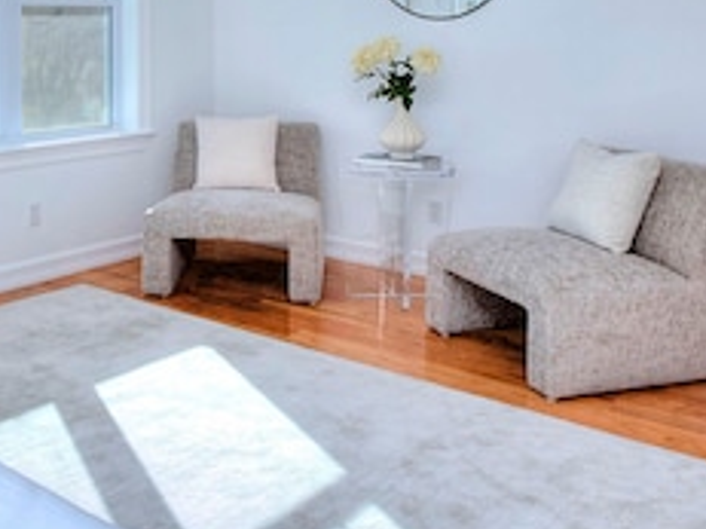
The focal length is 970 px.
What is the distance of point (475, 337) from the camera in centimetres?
422

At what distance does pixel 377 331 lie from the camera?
4.21 m

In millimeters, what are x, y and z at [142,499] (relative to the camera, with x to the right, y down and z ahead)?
(-567, 615, 2629)

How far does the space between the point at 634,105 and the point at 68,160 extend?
266 cm

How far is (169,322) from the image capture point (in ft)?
13.6

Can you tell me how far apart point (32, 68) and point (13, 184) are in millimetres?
628

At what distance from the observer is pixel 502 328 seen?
4.37 metres

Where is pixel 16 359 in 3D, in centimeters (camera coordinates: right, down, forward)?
(-126, 36, 358)

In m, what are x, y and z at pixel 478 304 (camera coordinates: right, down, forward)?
(0.49, 0.15, 4.28)

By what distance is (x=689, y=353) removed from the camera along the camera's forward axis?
3.76 metres

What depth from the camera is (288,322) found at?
4.27 metres

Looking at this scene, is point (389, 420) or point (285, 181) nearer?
point (389, 420)

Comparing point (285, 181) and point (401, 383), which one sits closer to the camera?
point (401, 383)

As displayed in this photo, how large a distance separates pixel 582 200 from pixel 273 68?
206 centimetres

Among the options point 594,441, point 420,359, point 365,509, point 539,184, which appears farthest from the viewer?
point 539,184

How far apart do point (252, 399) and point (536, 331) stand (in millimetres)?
1003

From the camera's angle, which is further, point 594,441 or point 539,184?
point 539,184

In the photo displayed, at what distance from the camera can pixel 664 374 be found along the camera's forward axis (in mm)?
3731

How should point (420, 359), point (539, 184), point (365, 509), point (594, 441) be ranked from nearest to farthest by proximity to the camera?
point (365, 509)
point (594, 441)
point (420, 359)
point (539, 184)

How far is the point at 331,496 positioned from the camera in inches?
107

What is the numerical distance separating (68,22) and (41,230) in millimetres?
1106

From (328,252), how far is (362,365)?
179cm

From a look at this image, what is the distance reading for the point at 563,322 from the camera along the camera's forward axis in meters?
3.52
